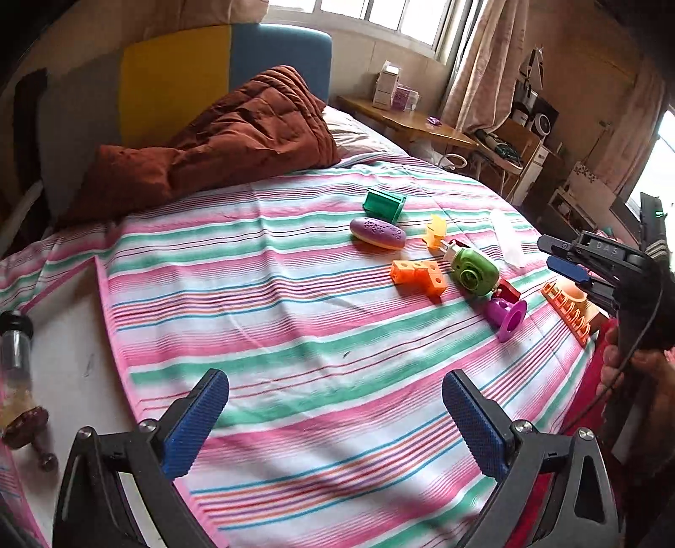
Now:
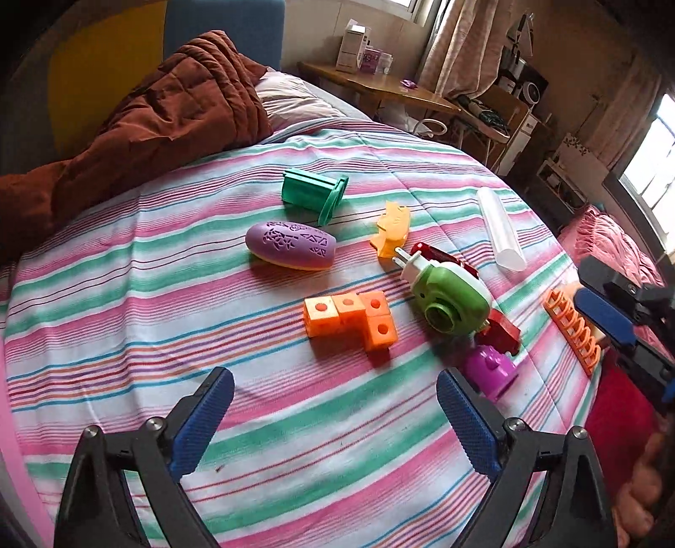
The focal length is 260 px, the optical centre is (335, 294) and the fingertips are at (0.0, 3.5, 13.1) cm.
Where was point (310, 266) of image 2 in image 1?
[392, 245]
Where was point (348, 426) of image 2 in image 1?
[423, 333]
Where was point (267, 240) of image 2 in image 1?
[366, 227]
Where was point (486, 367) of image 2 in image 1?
[500, 307]
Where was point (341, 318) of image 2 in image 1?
[415, 272]
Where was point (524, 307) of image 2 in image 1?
[525, 290]
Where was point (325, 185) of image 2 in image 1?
[394, 199]
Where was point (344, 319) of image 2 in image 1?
[416, 272]
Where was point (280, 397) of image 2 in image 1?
[382, 313]
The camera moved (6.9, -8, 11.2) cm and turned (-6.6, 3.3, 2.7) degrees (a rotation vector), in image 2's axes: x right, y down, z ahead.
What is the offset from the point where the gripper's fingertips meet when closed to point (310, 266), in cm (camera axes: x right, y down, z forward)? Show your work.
Match in image 1: (392, 245)
Lens distortion: small
Corrected for the turn = (392, 245) rotated by (6.6, -3.3, -2.7) degrees = (375, 212)
Shift in x = 375 - 310 = 65 px
Pixels from centre = 375 - 335 = 40 px
Depth = (focal length * move right - pixels from centre * move ahead) / shift = (260 * 6.9 - 40 * 11.2) / 65 = (1794 - 448) / 65 = 1346 / 65 = 20.7 cm
Right of the camera = (x - centre x) * depth / focal length = (310 - 335) * 20.7 / 260 = -2.0 cm
Down from the camera = (y - centre y) * depth / focal length = (266 - 294) * 20.7 / 260 = -2.2 cm
Offset = (right, down, depth) - fingertips = (-2.0, -2.2, 20.7) - (0.0, 3.5, 13.1) = (-2.0, -5.7, 7.6) cm
Between the fingers? no
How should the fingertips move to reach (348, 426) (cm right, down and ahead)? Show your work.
Match in image 1: (423, 333)
Lens distortion: too large to triangulate
Estimated depth ≈ 15.4 cm
Right of the camera ≈ 0.9 cm
Down from the camera ≈ 8.6 cm
Offset = (right, down, depth) - fingertips = (0.9, 8.6, 15.4) - (0.0, 3.5, 13.1) = (0.9, 5.1, 2.3) cm
Between the fingers? no
